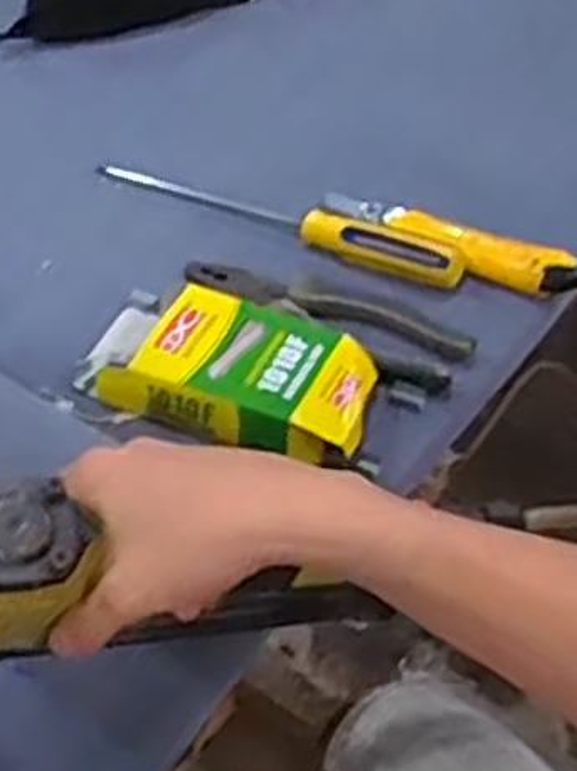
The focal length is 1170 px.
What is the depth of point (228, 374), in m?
0.678
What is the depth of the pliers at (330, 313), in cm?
74.1
